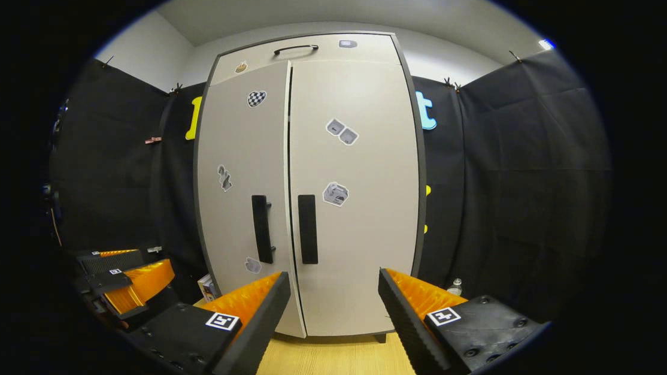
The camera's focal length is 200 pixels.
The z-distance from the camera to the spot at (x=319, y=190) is 343 mm.
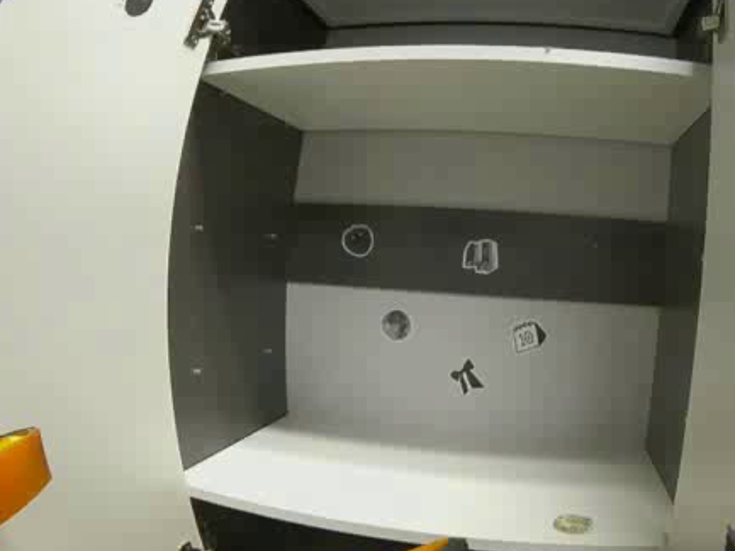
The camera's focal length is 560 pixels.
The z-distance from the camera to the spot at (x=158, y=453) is 473 mm.
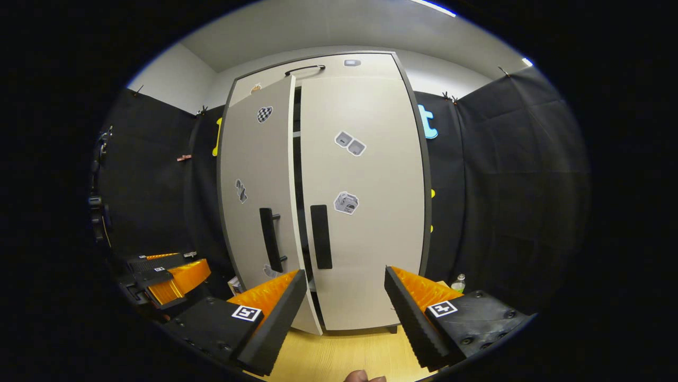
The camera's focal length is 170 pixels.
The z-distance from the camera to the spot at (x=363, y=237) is 326 mm.
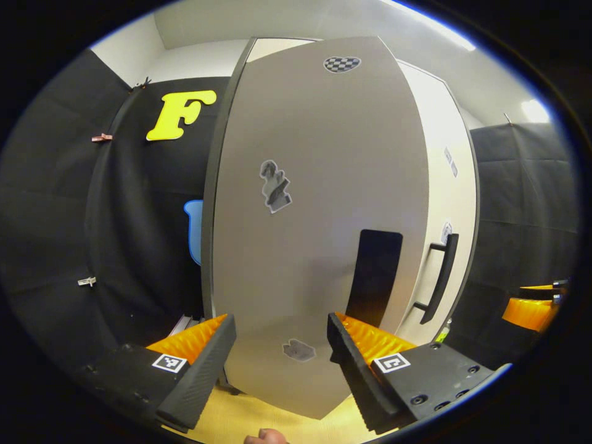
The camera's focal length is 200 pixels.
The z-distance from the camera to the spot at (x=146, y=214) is 653 mm.
